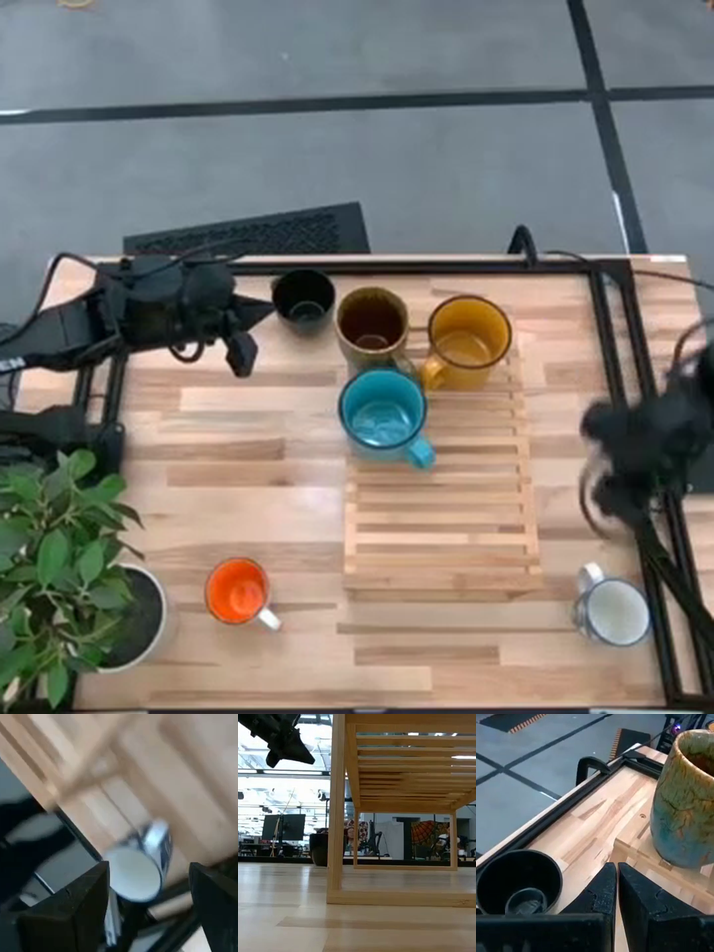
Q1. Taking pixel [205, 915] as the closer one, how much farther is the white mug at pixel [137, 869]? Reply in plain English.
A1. Relative to the camera, the white mug at pixel [137, 869] is deeper than pixel [205, 915] by 6.8 inches.

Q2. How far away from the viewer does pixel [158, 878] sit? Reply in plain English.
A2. Pixel [158, 878] lies at roughly 9.9 inches from the camera.

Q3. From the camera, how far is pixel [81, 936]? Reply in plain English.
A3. The distance from the camera to pixel [81, 936] comes out to 2.7 inches.

